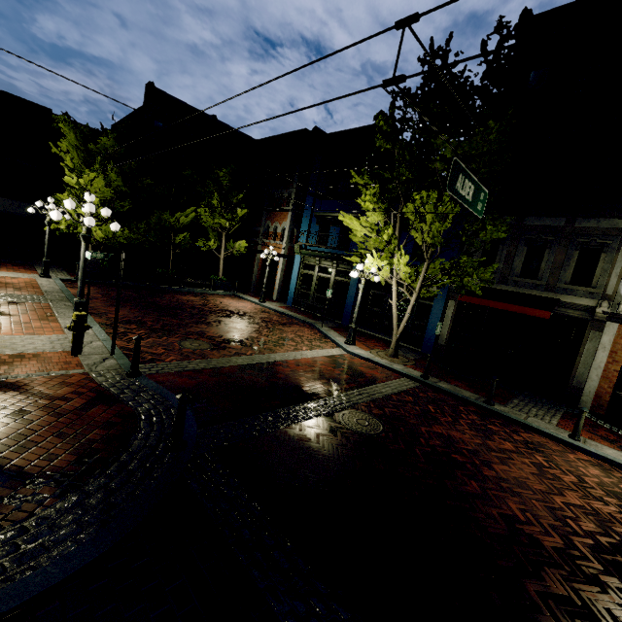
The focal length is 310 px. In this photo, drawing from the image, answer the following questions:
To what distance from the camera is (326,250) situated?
1969 cm

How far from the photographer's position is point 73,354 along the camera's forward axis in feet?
22.9

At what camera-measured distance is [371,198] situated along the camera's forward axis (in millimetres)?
10812

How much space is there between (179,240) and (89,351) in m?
12.8

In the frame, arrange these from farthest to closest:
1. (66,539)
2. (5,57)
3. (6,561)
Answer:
(5,57)
(66,539)
(6,561)

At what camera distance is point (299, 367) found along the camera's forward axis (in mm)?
9523

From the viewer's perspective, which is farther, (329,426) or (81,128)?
(81,128)

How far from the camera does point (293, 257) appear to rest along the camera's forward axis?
23.1 metres

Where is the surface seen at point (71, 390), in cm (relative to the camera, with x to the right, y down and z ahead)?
(-429, 142, 557)

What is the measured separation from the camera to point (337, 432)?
20.2ft

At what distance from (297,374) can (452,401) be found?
4664 mm

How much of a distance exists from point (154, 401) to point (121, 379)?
3.33 ft

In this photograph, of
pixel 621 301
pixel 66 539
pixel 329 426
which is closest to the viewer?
pixel 66 539

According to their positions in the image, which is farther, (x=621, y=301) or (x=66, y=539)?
(x=621, y=301)

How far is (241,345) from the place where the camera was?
1065 cm

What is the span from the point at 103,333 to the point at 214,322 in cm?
480

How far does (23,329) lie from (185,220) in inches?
492

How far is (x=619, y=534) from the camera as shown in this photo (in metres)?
4.83

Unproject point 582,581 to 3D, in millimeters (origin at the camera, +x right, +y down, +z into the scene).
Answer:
(3333, 3321, 3816)

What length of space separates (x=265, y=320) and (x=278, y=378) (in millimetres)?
7582

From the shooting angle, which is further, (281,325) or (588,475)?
(281,325)

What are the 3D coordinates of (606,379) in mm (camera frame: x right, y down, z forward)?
(10006, 2317, 10516)

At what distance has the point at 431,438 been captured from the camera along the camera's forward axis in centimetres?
670
